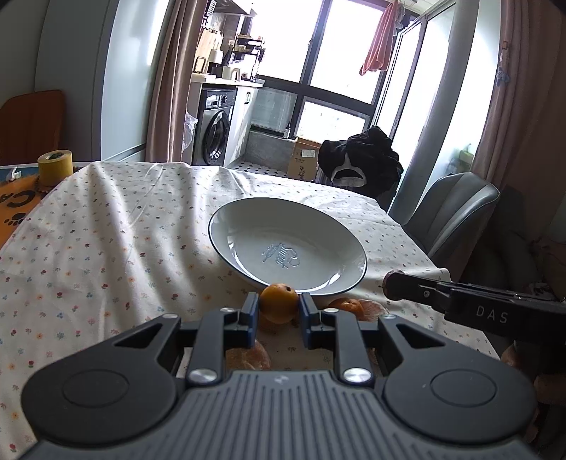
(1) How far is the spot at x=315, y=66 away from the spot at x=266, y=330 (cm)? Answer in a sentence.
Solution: Going straight from the spot at x=315, y=66 to the spot at x=266, y=330 covers 285.4cm.
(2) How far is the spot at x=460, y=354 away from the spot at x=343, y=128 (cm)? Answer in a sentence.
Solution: Going straight from the spot at x=460, y=354 to the spot at x=343, y=128 covers 298.4cm.
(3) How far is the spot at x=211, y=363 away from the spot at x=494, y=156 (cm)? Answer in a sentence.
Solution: Going straight from the spot at x=211, y=363 to the spot at x=494, y=156 covers 138.1cm.
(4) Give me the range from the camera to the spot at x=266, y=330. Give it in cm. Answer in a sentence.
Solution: The spot at x=266, y=330 has a depth from the camera of 24.4cm.
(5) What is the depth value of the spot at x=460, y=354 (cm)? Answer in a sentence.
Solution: From the viewpoint of this photo, the spot at x=460, y=354 is 5.8cm away.
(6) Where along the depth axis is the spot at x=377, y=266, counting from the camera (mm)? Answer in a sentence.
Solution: Relative to the camera, the spot at x=377, y=266 sits at a depth of 390mm.
